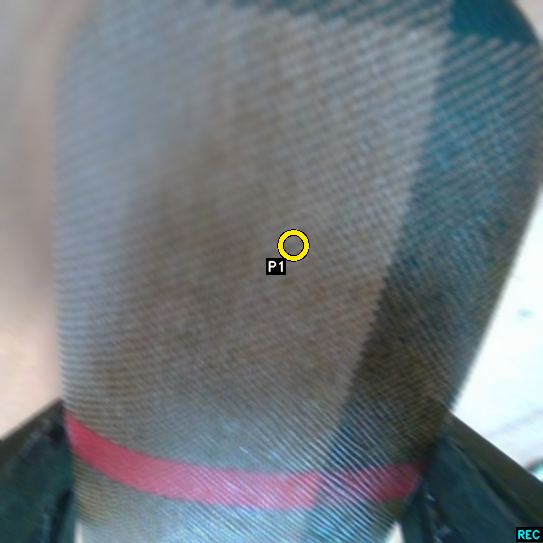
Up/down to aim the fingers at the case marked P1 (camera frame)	Up.
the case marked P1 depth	0.059 m.
